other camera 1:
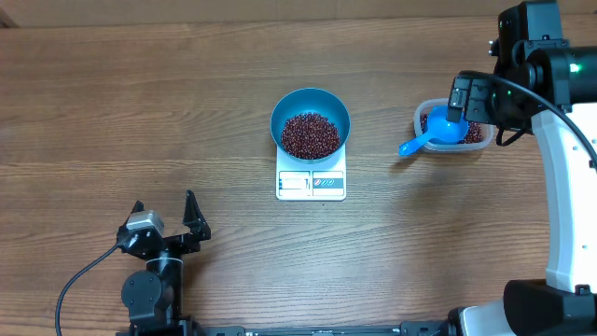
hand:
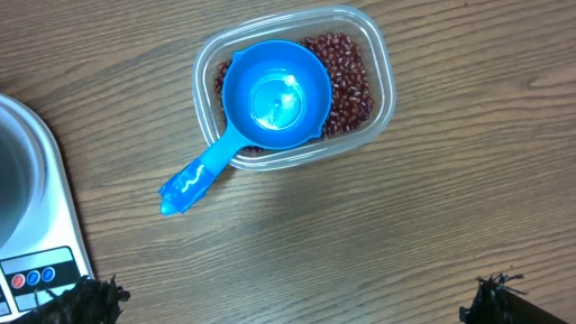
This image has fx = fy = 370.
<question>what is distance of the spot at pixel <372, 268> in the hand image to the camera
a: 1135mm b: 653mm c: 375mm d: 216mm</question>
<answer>c</answer>
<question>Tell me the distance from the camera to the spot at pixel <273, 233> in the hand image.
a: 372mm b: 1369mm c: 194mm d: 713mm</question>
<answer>a</answer>
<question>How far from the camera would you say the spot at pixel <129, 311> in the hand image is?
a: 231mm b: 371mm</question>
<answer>b</answer>
